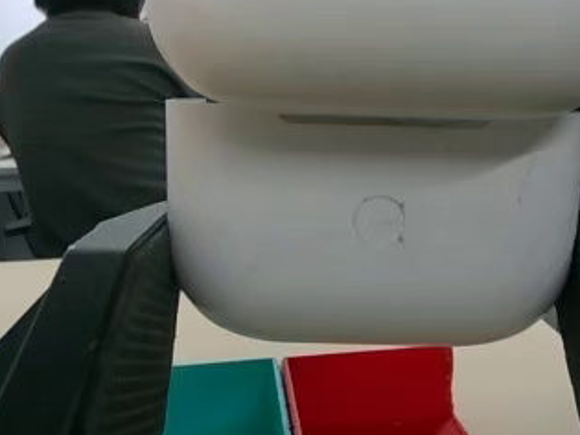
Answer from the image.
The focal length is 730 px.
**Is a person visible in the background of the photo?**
Yes, at the upper left.

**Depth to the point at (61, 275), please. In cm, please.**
7.9 centimeters

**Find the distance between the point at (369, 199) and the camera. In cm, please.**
8.7 centimeters

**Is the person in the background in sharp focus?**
No, the person appears somewhat blurred.

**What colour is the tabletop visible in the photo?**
Pale beige or cream.

